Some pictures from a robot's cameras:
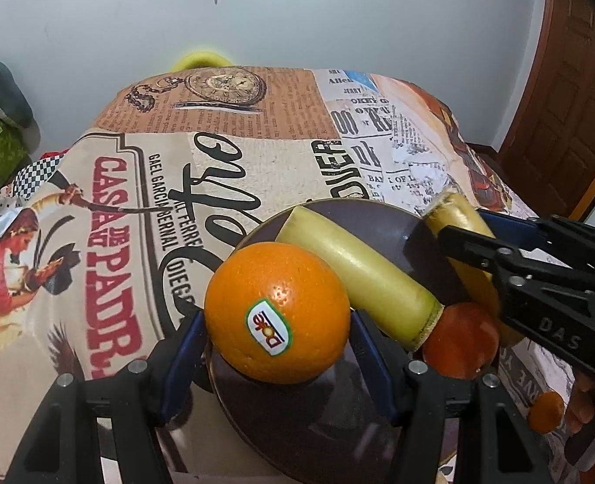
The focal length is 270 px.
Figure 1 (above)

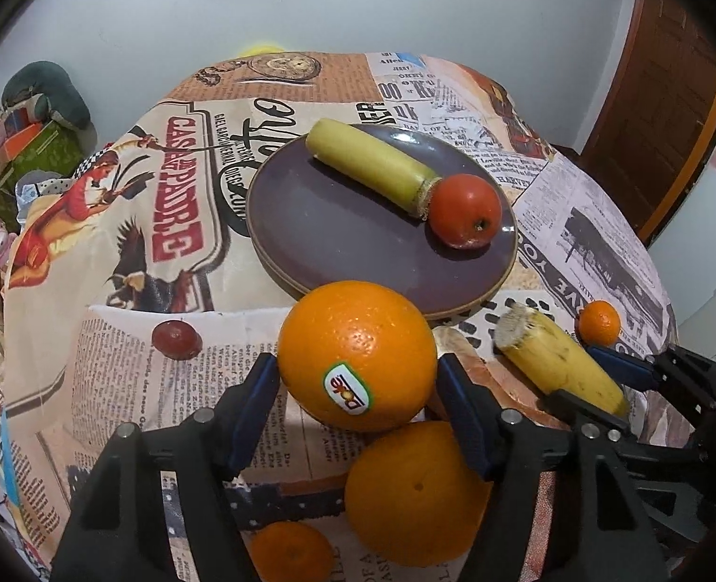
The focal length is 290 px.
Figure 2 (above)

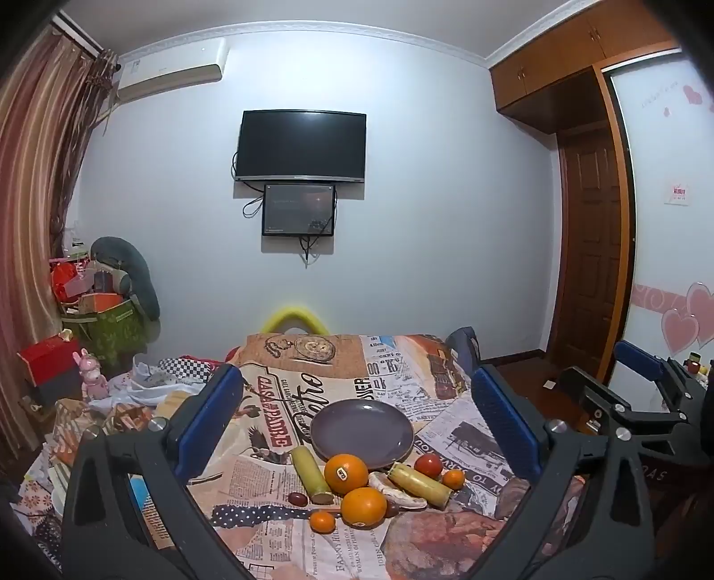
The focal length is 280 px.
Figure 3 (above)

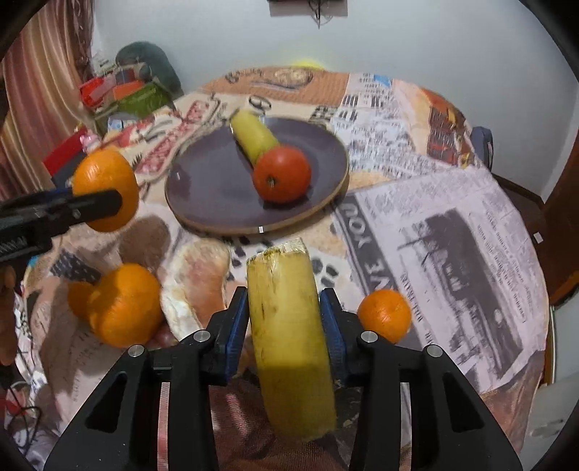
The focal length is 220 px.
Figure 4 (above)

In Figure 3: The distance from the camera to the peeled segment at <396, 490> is thirty-one centimetres.
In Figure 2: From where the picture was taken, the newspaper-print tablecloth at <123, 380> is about twelve centimetres away.
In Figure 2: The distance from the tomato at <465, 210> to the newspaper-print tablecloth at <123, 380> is twenty-two centimetres.
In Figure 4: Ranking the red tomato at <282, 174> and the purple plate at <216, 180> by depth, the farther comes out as the purple plate.
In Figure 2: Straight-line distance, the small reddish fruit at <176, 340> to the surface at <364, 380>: eleven centimetres.
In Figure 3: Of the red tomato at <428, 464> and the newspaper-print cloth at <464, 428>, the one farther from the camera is the newspaper-print cloth.
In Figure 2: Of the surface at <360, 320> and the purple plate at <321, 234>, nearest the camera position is the surface at <360, 320>.
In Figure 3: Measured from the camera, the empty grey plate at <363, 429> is forty-nine centimetres away.
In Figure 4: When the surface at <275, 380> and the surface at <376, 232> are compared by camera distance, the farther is the surface at <376, 232>.
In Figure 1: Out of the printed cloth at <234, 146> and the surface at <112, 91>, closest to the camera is the printed cloth at <234, 146>.
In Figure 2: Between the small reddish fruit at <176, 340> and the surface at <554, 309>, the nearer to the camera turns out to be the small reddish fruit at <176, 340>.
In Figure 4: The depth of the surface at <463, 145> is twenty-eight centimetres.
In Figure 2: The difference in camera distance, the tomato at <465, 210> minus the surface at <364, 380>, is seven centimetres.
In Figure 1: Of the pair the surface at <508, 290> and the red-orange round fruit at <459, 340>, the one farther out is the red-orange round fruit at <459, 340>.
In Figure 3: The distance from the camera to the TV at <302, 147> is one hundred thirty-six centimetres.
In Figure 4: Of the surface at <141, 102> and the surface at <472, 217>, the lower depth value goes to the surface at <472, 217>.
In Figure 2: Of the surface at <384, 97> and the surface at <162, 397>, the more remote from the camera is the surface at <384, 97>.
